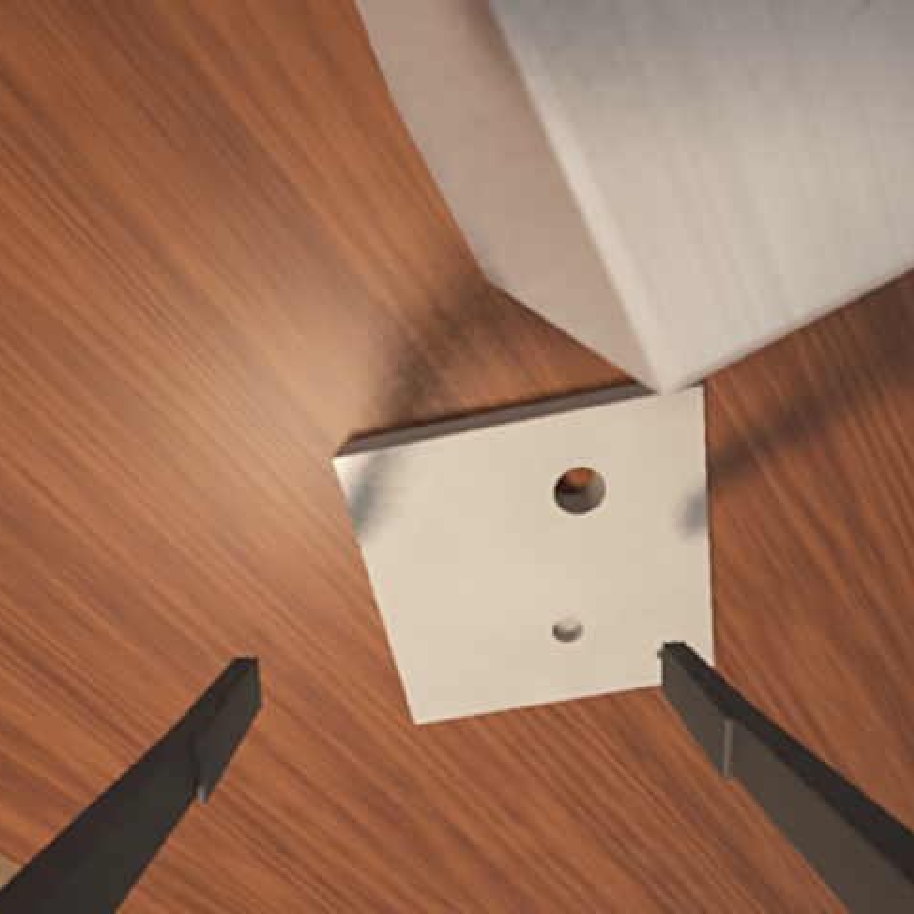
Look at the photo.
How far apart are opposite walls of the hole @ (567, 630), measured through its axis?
1.3 centimeters.

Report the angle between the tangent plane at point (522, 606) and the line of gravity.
90°.

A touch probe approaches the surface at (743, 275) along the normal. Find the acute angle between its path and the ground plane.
90°.

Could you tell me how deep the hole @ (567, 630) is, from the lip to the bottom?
0.7 centimeters.

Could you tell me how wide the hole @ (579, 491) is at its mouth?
1.9 centimeters.

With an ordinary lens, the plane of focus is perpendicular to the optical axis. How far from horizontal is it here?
21°.

